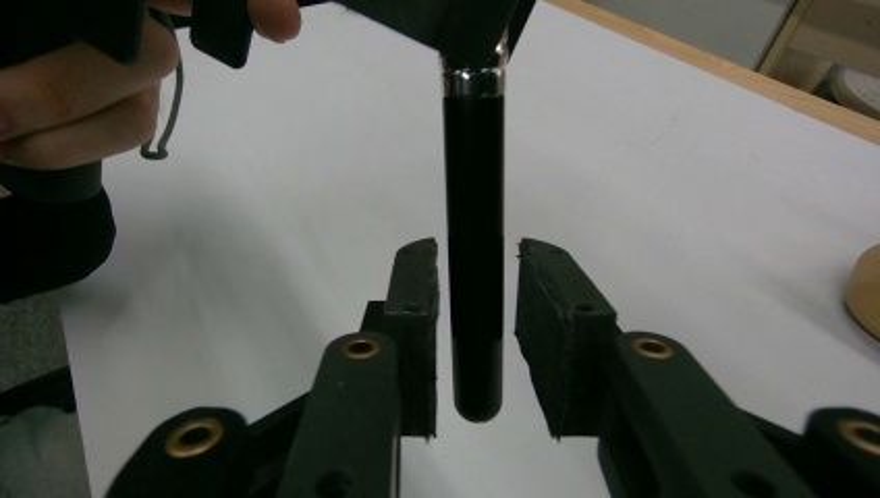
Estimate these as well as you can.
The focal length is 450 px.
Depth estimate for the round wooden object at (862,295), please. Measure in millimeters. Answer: 212 mm.
